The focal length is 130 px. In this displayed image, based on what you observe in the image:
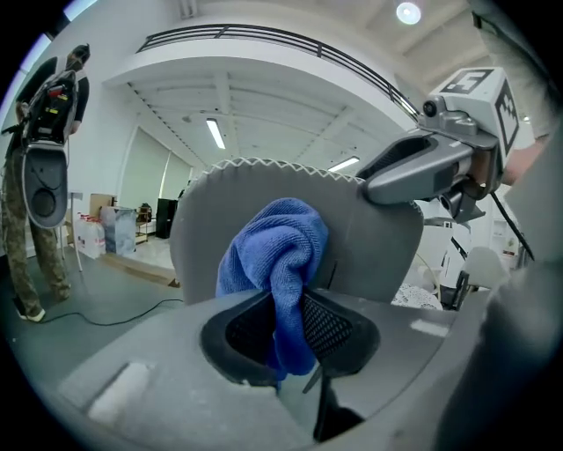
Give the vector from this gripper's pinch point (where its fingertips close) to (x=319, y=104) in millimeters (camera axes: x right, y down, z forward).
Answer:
(570, -1914, 1523)

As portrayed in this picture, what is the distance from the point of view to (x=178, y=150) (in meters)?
3.200

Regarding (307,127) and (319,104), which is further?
(307,127)

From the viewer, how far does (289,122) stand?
87.83 inches

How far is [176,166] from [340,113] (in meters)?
4.885

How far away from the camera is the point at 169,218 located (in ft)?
9.513

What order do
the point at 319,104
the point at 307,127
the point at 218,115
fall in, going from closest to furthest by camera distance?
the point at 319,104, the point at 218,115, the point at 307,127

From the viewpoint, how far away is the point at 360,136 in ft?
7.085

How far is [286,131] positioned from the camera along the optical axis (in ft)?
8.370

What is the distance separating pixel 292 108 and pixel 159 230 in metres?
4.135

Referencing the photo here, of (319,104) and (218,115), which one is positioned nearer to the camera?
(319,104)

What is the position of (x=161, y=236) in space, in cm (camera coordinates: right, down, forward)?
(-322.7, 35.8, 280.9)

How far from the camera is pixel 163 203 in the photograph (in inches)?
107.76

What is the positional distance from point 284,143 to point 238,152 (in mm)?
1653

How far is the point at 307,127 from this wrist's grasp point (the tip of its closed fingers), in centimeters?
296.2

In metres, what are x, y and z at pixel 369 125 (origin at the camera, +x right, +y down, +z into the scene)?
(1.523, -1.726, 1.792)

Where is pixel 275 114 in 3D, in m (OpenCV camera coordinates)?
(-0.127, -1.981, 2.018)

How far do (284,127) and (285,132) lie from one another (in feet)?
0.782

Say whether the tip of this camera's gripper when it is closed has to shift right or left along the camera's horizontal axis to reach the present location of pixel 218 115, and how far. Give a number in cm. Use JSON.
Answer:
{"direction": "left", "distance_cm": 119.2}

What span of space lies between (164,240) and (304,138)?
13.906 feet

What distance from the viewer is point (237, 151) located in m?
3.696

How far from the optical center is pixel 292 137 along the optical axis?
9.053 feet

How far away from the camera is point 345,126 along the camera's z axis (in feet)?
6.615

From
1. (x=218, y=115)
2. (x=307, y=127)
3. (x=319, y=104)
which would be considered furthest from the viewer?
(x=307, y=127)

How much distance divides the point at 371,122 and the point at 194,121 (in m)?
3.562
